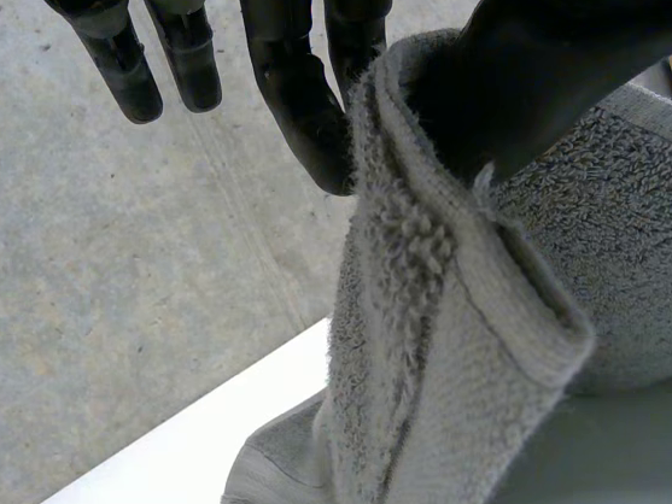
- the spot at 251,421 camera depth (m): 0.533
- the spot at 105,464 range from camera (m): 0.584
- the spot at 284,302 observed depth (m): 0.720
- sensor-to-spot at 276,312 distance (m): 0.713
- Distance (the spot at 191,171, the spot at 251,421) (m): 0.345
